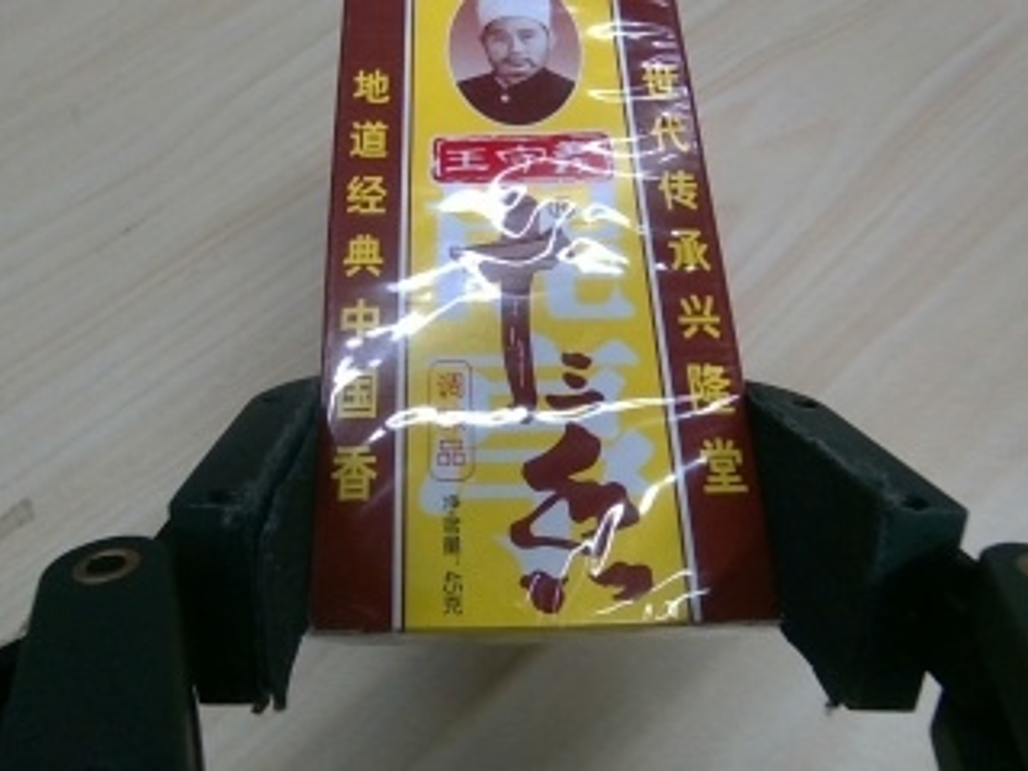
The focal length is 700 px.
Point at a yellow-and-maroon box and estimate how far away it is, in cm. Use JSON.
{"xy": [534, 322], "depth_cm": 8.6}
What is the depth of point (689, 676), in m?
0.14
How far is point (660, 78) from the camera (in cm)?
10.0
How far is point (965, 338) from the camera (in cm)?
16.5
